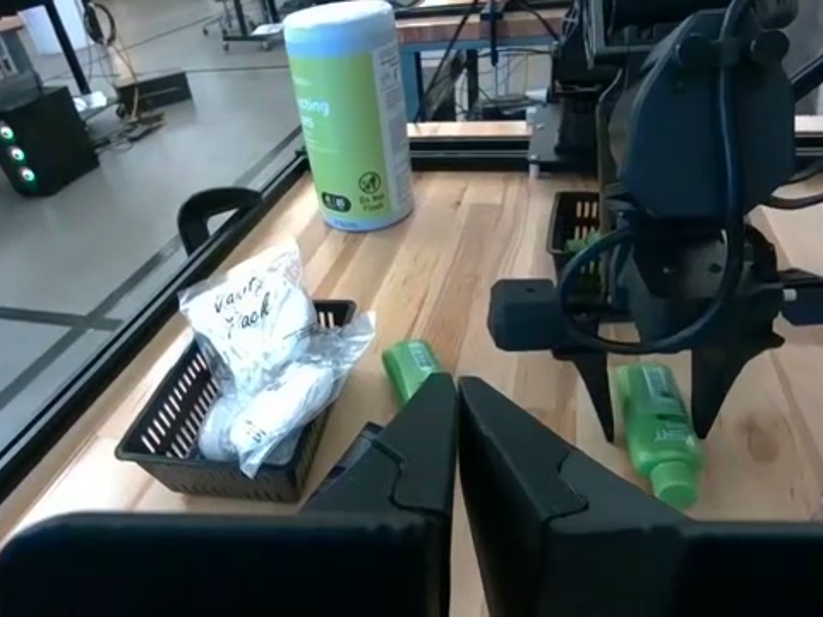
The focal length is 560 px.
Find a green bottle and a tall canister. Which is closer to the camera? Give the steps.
Green bottle: pixel (662, 444), depth ≈ 31.4 cm
Tall canister: pixel (342, 33), depth ≈ 50.0 cm
Compare the depths: 31.4 < 50.0
Answer: green bottle
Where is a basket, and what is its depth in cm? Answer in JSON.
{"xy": [160, 443], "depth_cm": 35.8}
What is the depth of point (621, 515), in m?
0.057
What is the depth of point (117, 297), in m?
2.317
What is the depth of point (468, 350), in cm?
44.5
